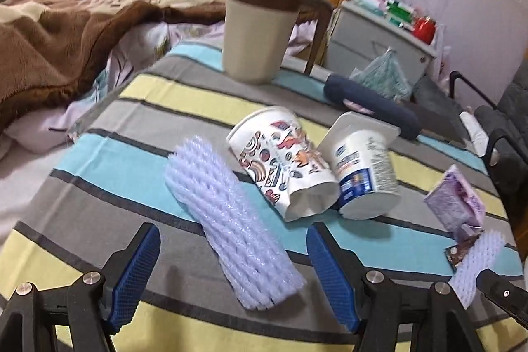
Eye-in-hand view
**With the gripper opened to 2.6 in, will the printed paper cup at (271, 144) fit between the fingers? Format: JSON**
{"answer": true}

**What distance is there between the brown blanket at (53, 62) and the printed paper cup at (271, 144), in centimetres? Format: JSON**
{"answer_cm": 39.6}

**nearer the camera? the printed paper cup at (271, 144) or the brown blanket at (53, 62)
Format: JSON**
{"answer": "printed paper cup"}

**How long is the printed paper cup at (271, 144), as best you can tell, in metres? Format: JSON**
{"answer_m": 0.087}

